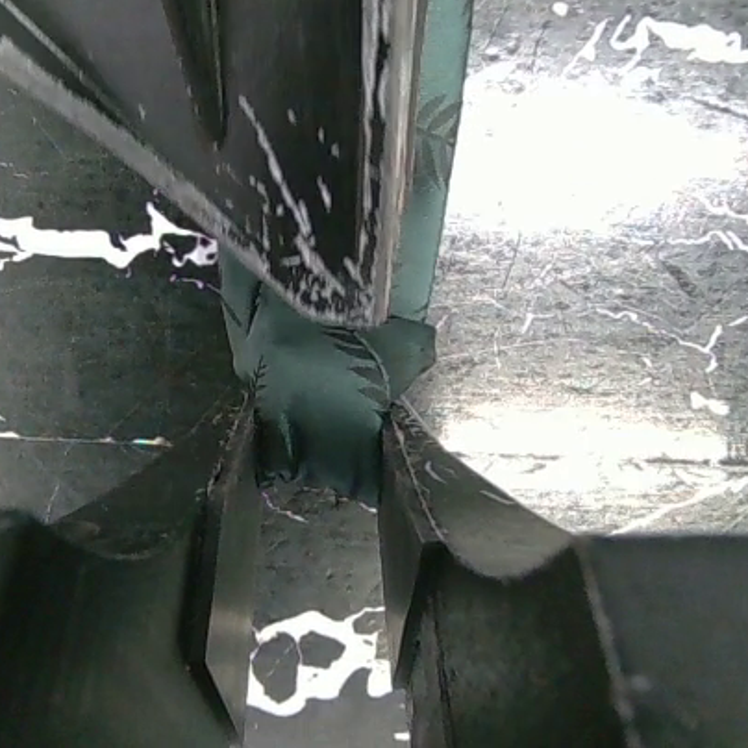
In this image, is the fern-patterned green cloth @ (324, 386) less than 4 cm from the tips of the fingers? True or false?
True.
